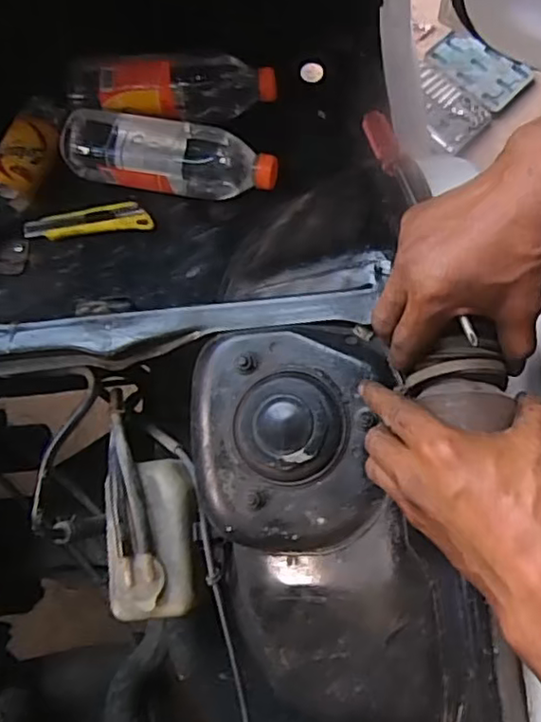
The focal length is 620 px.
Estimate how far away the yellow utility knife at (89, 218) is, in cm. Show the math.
Opposite edges: (23, 229), (150, 215)
Physical size parallel to the image plane ~ 15.6 cm
Size in the image = sqrt((150 - 23)**2 + (229 - 215)**2) = 128 px
Depth = focal length * physical size / size in the image = 620 * 15.6 / 128 = 75.6 cm
